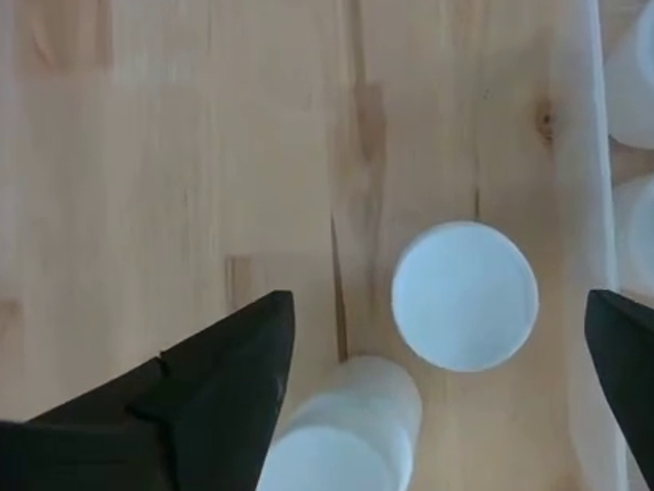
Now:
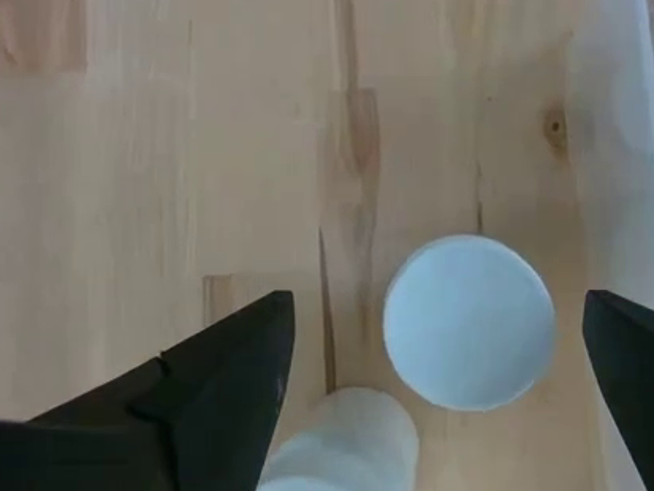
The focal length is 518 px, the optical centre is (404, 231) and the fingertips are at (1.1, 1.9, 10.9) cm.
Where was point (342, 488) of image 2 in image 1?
[357, 436]
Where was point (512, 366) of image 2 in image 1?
[501, 333]
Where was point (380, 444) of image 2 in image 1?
[388, 403]
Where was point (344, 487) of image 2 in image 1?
[359, 434]
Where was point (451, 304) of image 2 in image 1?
[450, 281]
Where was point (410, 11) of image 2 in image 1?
[413, 10]
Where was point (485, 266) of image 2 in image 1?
[478, 251]
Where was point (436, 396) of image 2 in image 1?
[437, 359]
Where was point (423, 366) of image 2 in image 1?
[426, 333]
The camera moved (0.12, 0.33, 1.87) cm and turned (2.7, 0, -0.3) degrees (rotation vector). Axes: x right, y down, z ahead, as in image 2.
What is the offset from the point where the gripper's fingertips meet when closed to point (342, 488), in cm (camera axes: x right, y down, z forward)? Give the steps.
In image 1: (357, 436)
Lens distortion: small, but there's too little parallax to triangulate reliably
Estimated depth ≈ 10.7 cm
Right of the camera = (x − centre x) × depth / focal length = (342 − 404) × 10.7 / 518 = -1.3 cm
Down from the camera = (y − centre y) × depth / focal length = (488 − 231) × 10.7 / 518 = 5.3 cm
Offset = (right, down, depth) − fingertips = (-1.3, 5.3, 10.7) − (1.1, 1.9, 10.9) = (-2.4, 3.4, -0.2) cm
Would closing now pinch that exact spot? no
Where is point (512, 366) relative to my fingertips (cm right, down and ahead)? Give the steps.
In image 1: (501, 333)
Lens distortion: small
Corrected for the turn = (501, 333) rotated by (-2.7, 0, 0.3) degrees = (501, 359)
Shift in x = 501 − 512 = -11 px
Pixels from centre = 501 − 404 = 97 px
Depth = (focal length × move right − pixels from centre × move ahead) / shift = (518 × 0.12 − 97 × 1.87) / (-11) = (62.16 − 181.39) / (-11) = -119.23 / (-11) = 10.8 cm
Right of the camera = (x − centre x) × depth / focal length = (512 − 404) × 10.8 / 518 = 2.3 cm
Down from the camera = (y − centre y) × depth / focal length = (366 − 231) × 10.8 / 518 = 2.8 cm
Offset = (right, down, depth) − fingertips = (2.3, 2.8, 10.8) − (1.1, 1.9, 10.9) = (1.2, 0.9, -0.1) cm
Would closing now pinch that exact spot? yes
